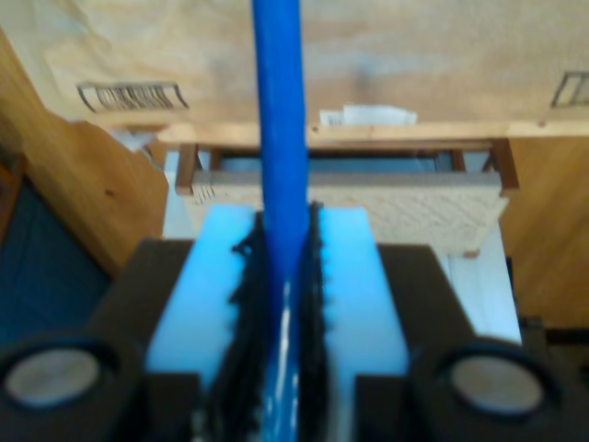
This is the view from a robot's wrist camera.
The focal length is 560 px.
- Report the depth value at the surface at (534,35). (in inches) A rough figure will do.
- 15 inches
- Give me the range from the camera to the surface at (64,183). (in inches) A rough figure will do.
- 80 inches
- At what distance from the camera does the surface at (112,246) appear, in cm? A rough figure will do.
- 241 centimeters
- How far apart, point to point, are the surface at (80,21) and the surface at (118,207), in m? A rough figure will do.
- 1.86 meters
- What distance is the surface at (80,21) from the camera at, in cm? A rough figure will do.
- 39 centimeters
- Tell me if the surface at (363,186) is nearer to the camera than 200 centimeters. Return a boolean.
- true
